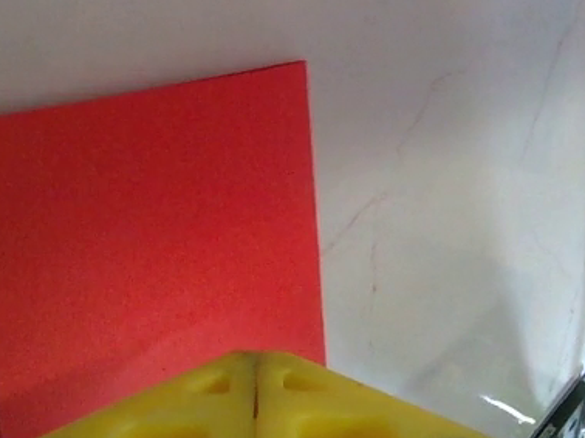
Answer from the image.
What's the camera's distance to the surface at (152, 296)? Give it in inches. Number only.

5.7

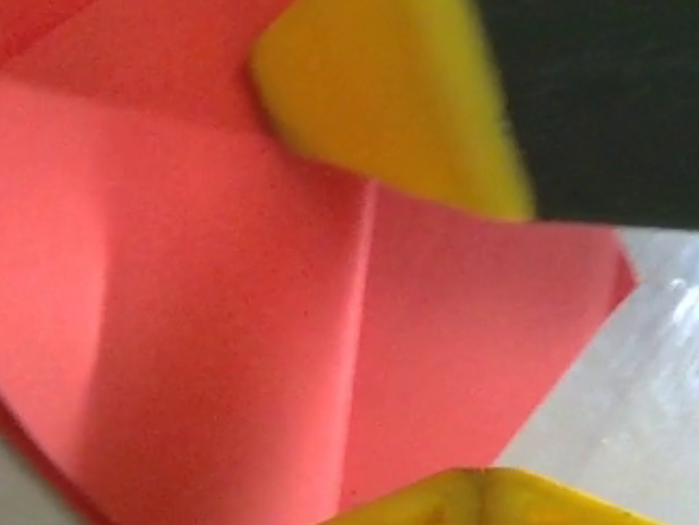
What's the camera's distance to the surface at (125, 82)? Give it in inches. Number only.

4.1

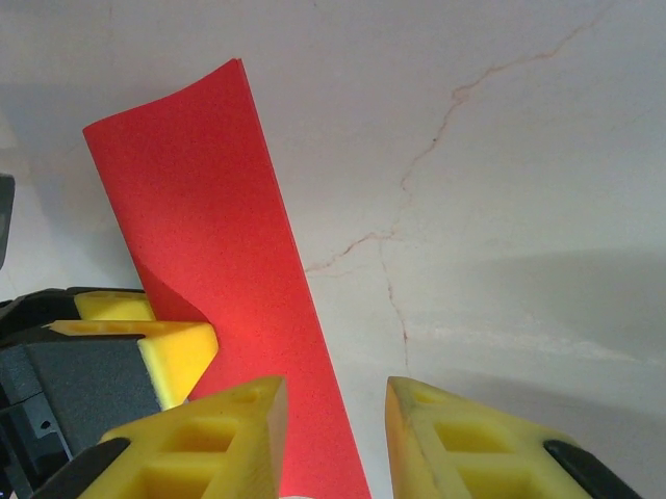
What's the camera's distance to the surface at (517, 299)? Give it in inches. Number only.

4.3

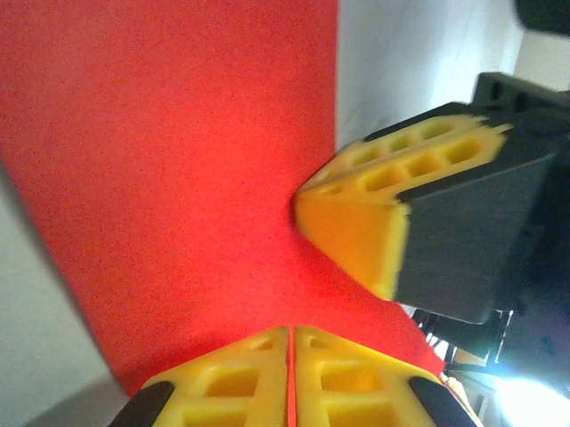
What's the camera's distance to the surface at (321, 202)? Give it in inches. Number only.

4.2

